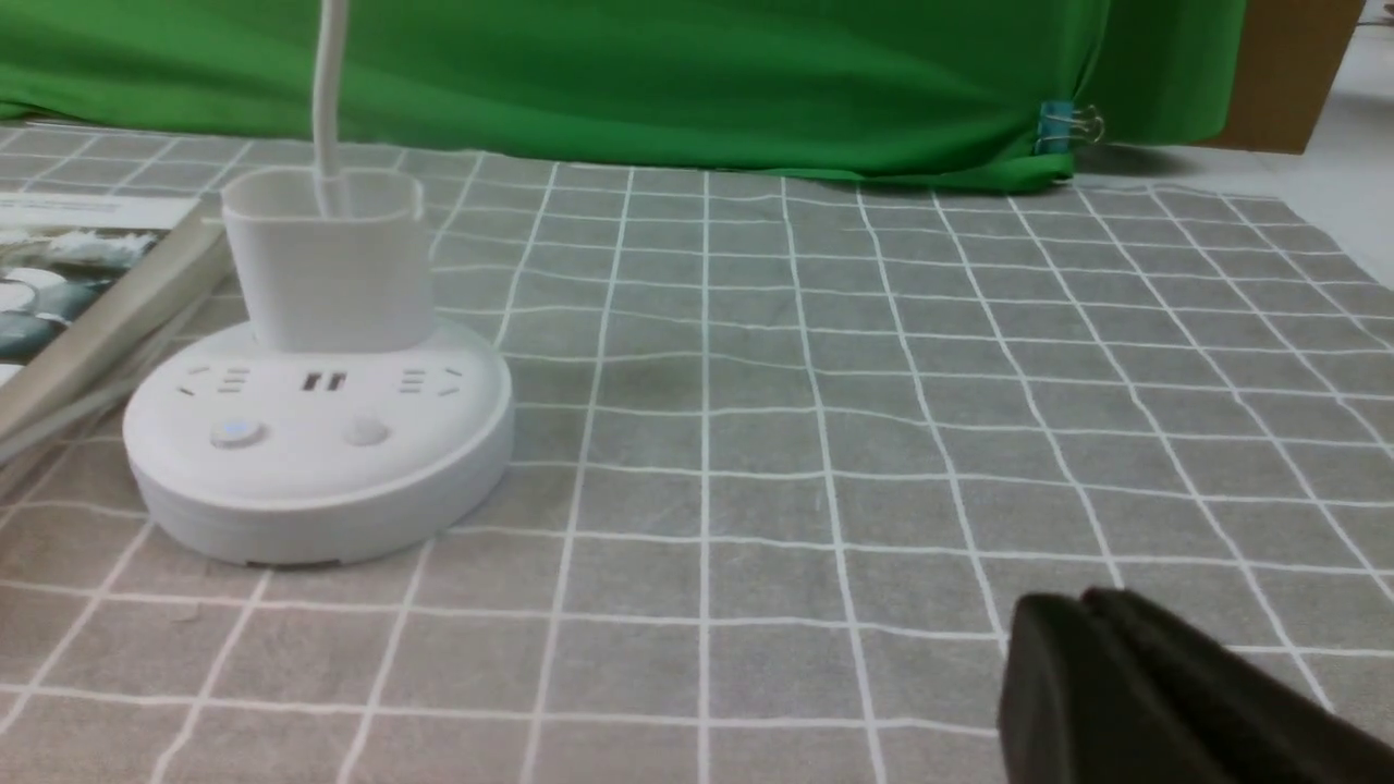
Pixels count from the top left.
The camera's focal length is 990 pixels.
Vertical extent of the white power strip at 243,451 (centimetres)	3
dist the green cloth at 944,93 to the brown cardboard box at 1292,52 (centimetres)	27
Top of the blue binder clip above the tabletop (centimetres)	5
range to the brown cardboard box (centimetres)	70
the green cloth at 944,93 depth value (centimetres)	63
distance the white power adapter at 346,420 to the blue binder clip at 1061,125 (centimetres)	49
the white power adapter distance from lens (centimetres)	35
